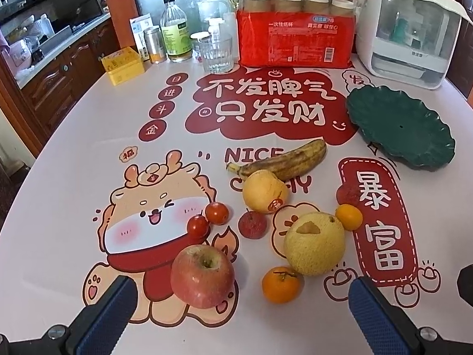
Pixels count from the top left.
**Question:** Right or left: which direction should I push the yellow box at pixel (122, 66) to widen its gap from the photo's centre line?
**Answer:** left

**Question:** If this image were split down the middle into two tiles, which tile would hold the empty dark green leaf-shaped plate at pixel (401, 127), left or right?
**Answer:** right

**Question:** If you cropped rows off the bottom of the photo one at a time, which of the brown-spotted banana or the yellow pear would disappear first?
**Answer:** the yellow pear

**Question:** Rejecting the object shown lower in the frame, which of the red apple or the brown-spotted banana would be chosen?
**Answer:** the brown-spotted banana

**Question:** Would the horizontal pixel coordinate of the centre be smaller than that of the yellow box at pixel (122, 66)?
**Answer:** no

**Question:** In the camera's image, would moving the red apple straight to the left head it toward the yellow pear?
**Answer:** no

